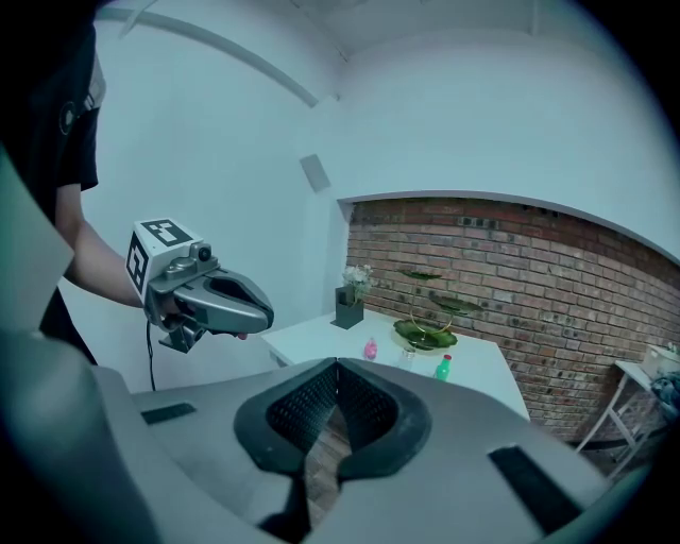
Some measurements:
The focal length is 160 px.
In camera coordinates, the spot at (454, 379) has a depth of 34.8 centimetres.
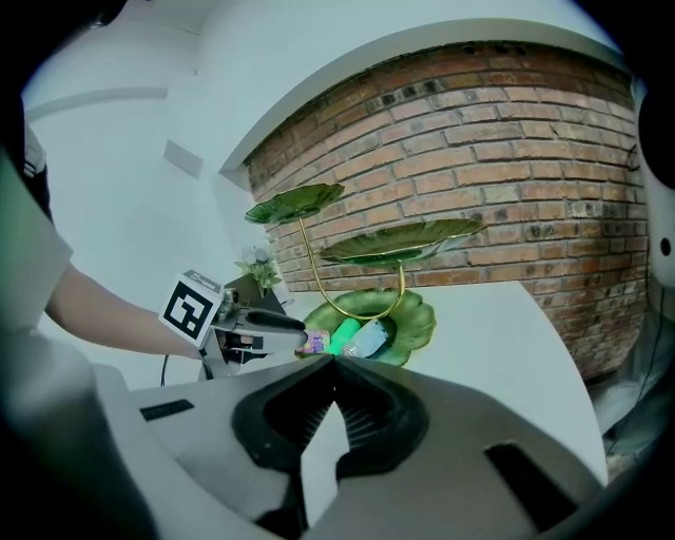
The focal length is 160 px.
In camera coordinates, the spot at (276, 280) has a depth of 52.4 centimetres.
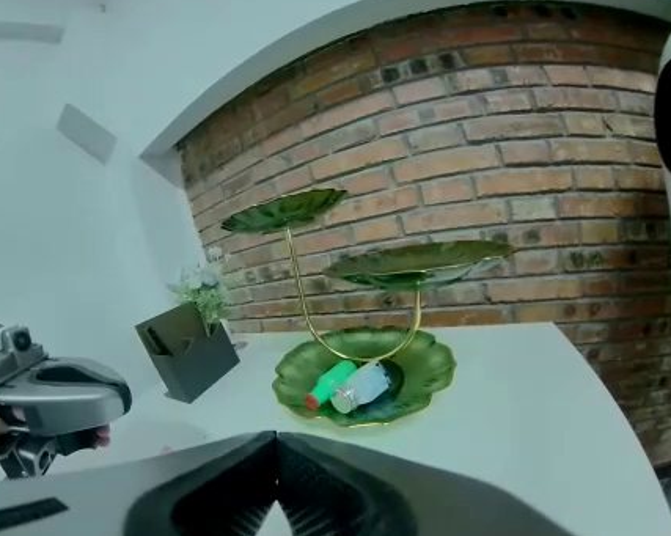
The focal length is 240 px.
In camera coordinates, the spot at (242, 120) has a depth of 63.8 centimetres.
